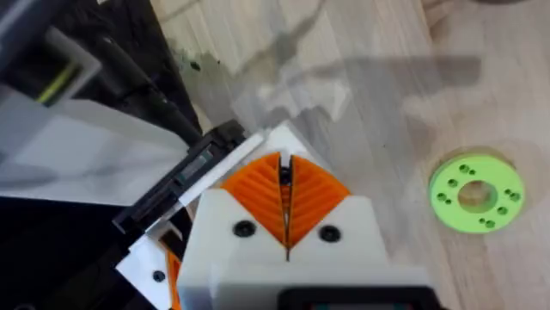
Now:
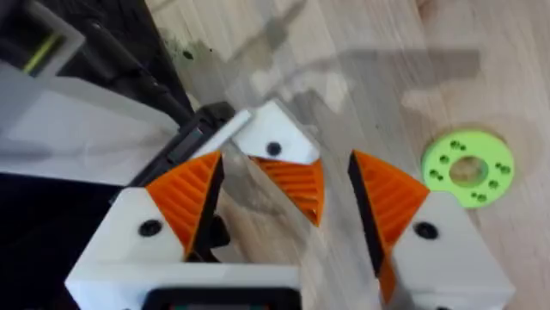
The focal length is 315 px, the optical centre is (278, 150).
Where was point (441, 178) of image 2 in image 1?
[449, 202]
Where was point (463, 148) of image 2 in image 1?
[472, 172]
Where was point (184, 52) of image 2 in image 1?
[191, 64]
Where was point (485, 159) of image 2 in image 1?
[495, 185]
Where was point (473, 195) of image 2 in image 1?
[481, 220]
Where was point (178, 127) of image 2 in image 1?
[187, 147]
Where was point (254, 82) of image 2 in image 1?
[261, 96]
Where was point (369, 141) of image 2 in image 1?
[376, 161]
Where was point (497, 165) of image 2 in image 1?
[506, 191]
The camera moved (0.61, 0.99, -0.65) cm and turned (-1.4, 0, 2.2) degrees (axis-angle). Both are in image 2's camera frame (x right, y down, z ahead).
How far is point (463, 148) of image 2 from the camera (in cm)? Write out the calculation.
Same point in image 1: (472, 172)
Lens distortion: small
With the camera's turn undone = (472, 172) rotated by (1.4, 0, -2.2) degrees = (472, 157)
Disparity in x = 472 - 463 = 9 px, too small to triangulate
Depth ≈ 33.9 cm
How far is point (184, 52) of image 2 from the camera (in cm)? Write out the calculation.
Same point in image 1: (191, 64)
Lens distortion: small
With the camera's turn undone = (191, 64) rotated by (1.4, 0, -2.2) degrees = (187, 59)
Disparity in y = 59 - 52 = 7 px, too small to triangulate
Depth ≈ 39.8 cm
